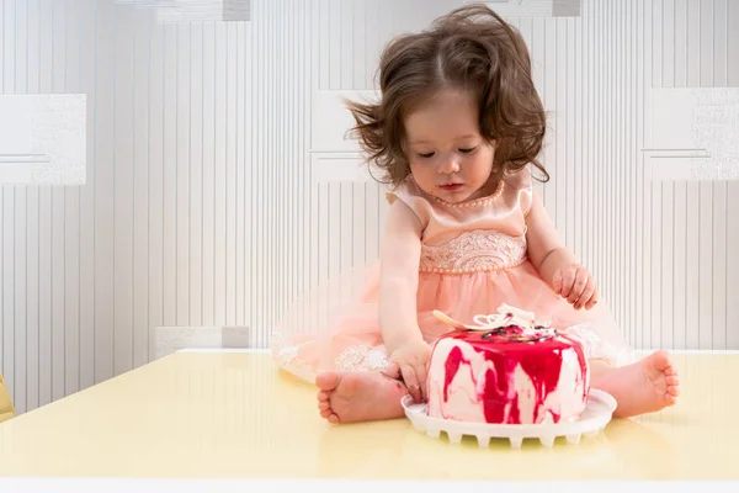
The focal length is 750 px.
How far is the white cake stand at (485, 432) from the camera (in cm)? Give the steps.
Edges: (405, 415), (616, 407)
Actual size ≈ 20.0 cm
Size in pixels = √((616 - 405)² + (415 - 407)²) = 211 px
Depth = focal length · actual size / size in pixels = 750 · 20.0 / 211 = 71.1 cm
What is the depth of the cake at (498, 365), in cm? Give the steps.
Edges: (428, 368), (588, 368)
Actual size ≈ 15.3 cm
Size in pixels = 588 - 428 = 160 px
Depth = focal length · actual size / size in pixels = 750 · 15.3 / 160 = 71.7 cm
